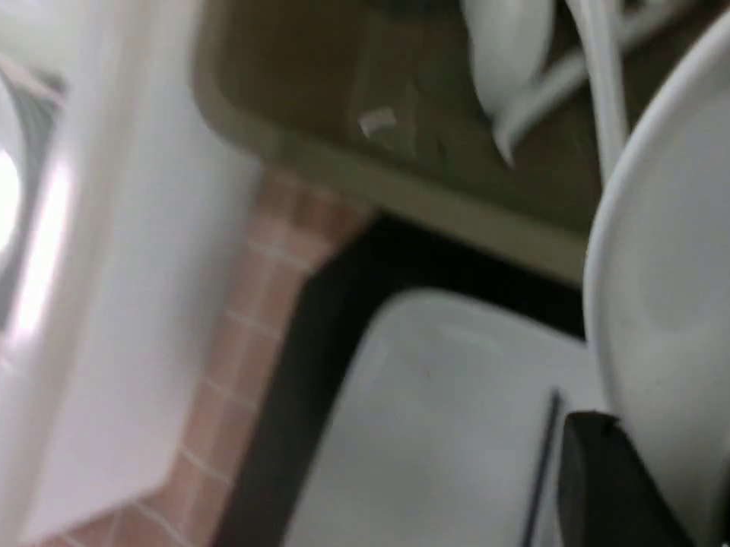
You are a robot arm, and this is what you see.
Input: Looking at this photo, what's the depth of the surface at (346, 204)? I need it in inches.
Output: 14.0 inches
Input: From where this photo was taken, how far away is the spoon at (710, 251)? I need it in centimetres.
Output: 9.7 centimetres
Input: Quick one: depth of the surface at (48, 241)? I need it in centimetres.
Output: 27.1 centimetres
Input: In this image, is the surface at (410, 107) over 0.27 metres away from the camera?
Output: yep
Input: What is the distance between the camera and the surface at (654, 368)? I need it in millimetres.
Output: 107 millimetres
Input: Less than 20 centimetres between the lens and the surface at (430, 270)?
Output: nope
